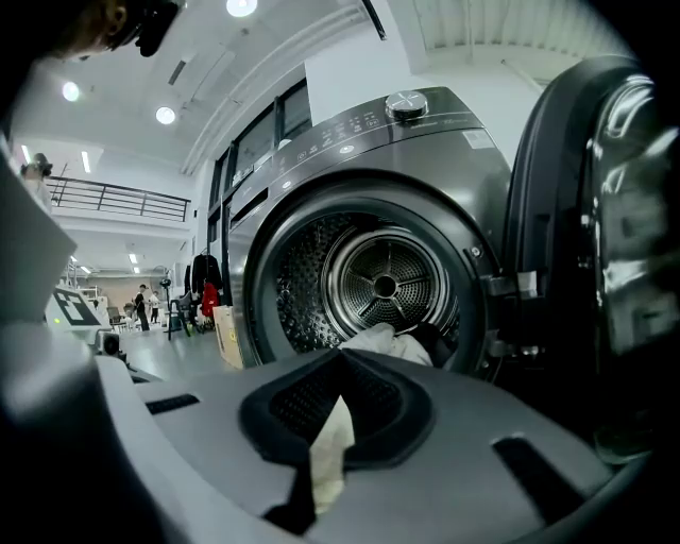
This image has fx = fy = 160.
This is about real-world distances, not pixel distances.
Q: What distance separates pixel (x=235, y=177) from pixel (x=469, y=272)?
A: About 12.1 ft
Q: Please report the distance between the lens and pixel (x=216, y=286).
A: About 8.4 ft
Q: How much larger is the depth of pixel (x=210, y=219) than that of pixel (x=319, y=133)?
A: About 9.9 ft
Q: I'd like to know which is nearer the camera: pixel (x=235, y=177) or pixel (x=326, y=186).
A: Pixel (x=326, y=186)
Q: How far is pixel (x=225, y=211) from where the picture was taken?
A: About 9.3 ft
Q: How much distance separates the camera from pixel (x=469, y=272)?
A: About 0.5 ft
